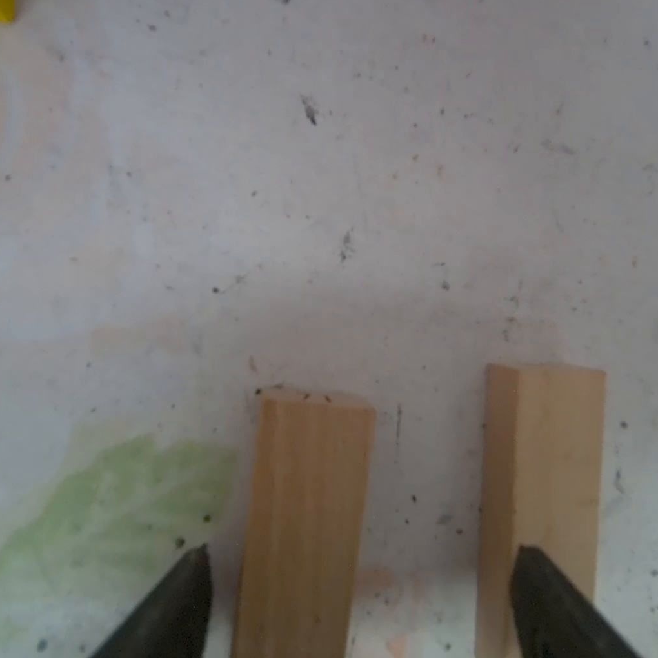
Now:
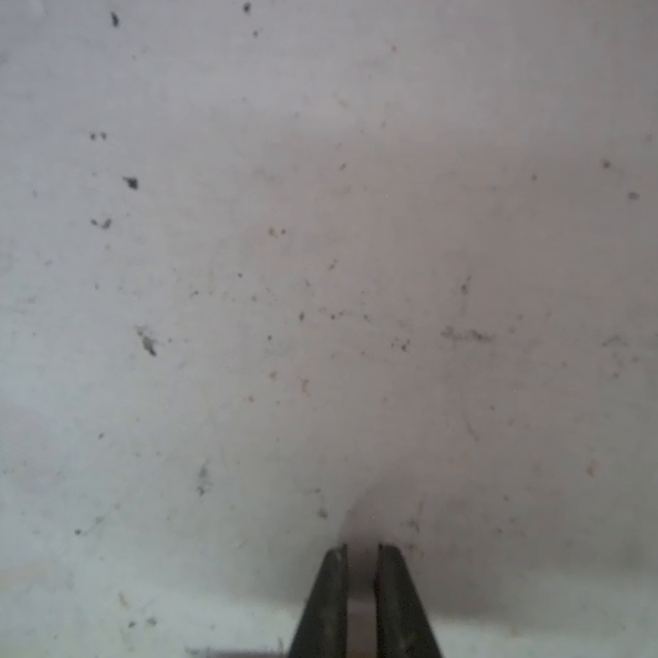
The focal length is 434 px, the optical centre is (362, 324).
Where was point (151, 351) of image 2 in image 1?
[312, 120]
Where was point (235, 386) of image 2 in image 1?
[383, 163]
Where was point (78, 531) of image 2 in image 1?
[216, 289]
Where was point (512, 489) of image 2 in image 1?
[583, 274]
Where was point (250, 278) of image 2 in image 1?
[404, 73]
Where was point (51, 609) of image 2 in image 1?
[171, 375]
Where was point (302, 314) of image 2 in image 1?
[442, 110]
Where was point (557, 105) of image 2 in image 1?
out of view
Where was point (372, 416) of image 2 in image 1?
[489, 203]
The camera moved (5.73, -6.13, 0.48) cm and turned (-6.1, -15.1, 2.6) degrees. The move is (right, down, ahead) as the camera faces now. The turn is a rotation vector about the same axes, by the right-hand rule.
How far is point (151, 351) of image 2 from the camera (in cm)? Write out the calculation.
Same point in image 1: (312, 120)
Lens distortion: small, but non-square pixels can throw off triangulation
Depth ≈ 9.2 cm
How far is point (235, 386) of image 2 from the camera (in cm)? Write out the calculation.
Same point in image 1: (383, 163)
Lens distortion: small, but non-square pixels can throw off triangulation
Depth ≈ 9.3 cm
